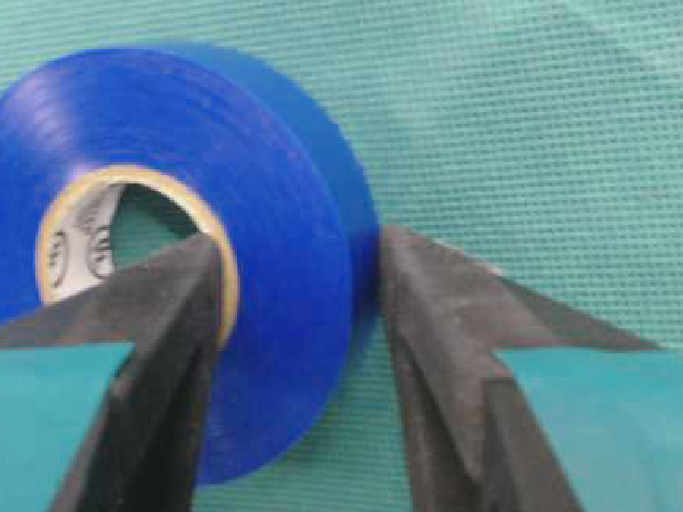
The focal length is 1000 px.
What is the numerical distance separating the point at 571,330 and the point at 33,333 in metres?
0.052

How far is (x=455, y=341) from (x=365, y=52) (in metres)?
0.061

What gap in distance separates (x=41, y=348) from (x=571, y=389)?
0.048m

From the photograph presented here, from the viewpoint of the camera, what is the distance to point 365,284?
0.432 ft

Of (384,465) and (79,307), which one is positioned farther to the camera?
(384,465)

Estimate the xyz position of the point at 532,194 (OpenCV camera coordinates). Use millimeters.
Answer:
(27, -9, 143)

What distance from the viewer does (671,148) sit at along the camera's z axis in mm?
135

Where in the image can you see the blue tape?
(270, 196)

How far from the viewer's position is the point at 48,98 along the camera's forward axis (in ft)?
0.429

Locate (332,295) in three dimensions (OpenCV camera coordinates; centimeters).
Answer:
(-0.1, 0.5, 12.7)

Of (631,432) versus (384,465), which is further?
(384,465)

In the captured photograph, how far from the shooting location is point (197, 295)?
117 millimetres

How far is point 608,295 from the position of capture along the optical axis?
0.143 m

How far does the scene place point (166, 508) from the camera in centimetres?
11.7

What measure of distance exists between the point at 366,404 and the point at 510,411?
0.080 m

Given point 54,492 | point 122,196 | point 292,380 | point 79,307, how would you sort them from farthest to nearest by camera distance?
point 122,196, point 292,380, point 79,307, point 54,492

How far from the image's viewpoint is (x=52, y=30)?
0.526 feet

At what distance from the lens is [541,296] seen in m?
0.108
